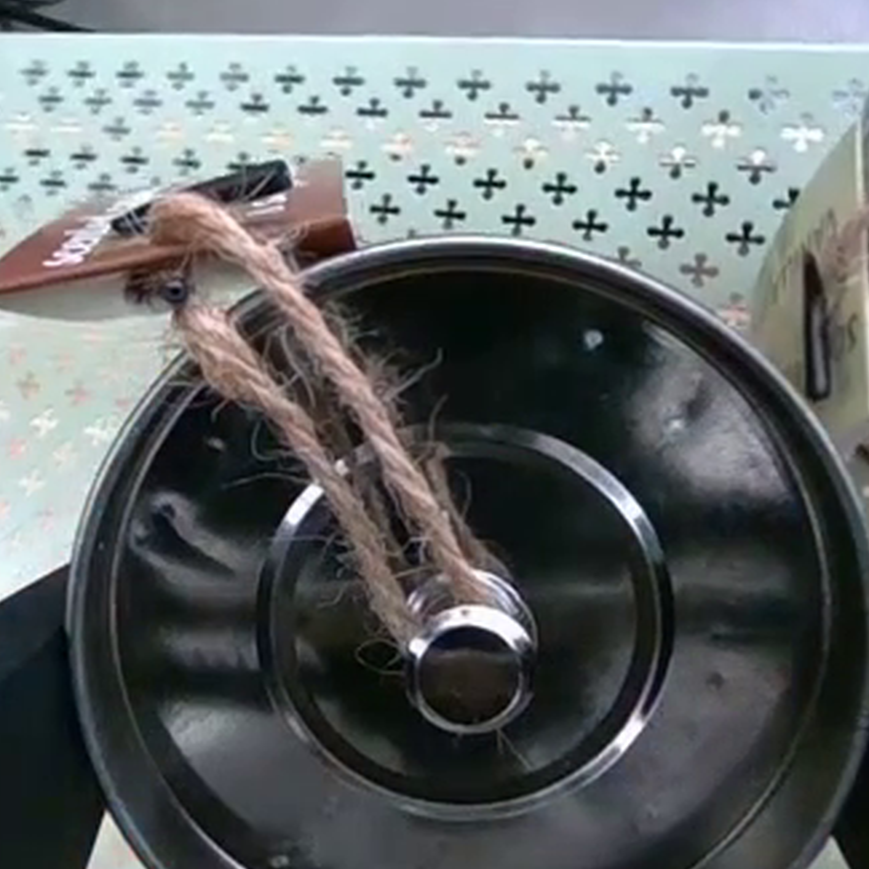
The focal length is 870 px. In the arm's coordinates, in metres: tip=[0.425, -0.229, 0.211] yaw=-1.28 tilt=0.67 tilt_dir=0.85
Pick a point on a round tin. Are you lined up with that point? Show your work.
Round tin: at (474, 608)
Where the gripper would land if it went straight down: (475, 574)
Offset right in the image ≈ 0.008 m
Offset up in the image ≈ -0.004 m
Image right, in the arm's axes = (cos(yaw), sin(yaw)) = (cos(-1.28), sin(-1.28)) = (0.287, -0.958)
Image up, in the arm's axes = (-sin(yaw), cos(yaw)) = (0.958, 0.287)
Move = offset right * image right + offset up * image up = 0.008 * (0.287, -0.958) + (-0.004) * (0.958, 0.287) = (-0.002, -0.009) m
Target = tip + move = (0.425, -0.229) + (-0.002, -0.009) = (0.423, -0.238) m
Distance to move = sqrt((-0.002)^2 + (-0.009)^2) = 0.009 m
Lined up (within 0.02 m)? 0.009 < 0.02, so yes
